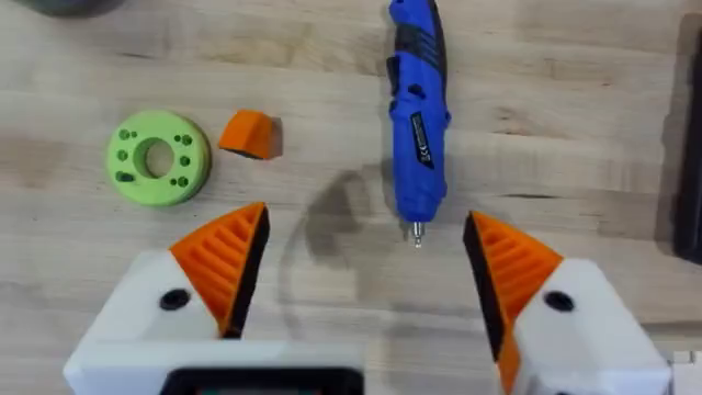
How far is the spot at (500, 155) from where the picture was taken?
0.390 meters.

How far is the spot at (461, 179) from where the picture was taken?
0.389 meters.

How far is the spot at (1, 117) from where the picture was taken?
0.388 meters.

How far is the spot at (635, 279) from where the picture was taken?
0.390 meters.

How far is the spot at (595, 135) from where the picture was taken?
0.390 meters.

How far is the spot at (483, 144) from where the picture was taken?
0.390 meters.

